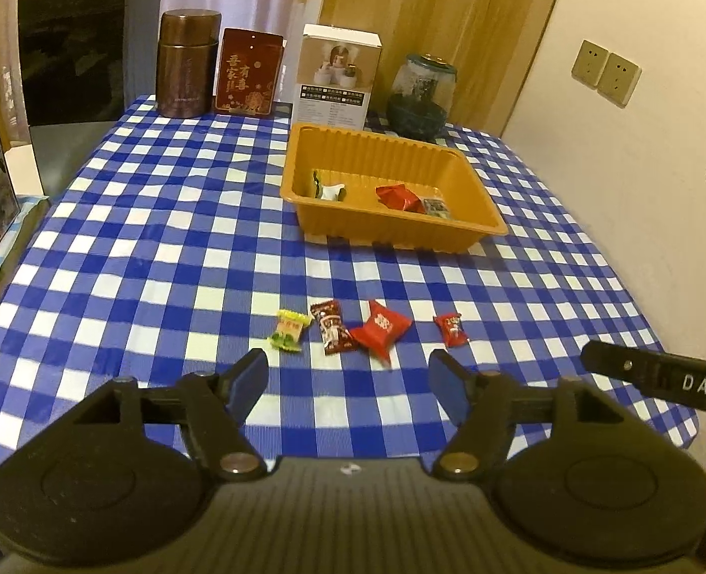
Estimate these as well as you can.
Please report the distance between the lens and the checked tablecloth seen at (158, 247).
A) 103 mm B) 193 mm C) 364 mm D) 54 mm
C)

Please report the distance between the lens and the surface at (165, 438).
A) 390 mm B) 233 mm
B)

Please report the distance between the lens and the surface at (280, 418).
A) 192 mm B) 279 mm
B)

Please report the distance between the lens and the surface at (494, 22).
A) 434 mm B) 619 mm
B)

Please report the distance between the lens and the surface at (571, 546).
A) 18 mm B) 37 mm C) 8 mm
B)

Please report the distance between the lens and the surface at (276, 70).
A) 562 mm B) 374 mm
A)

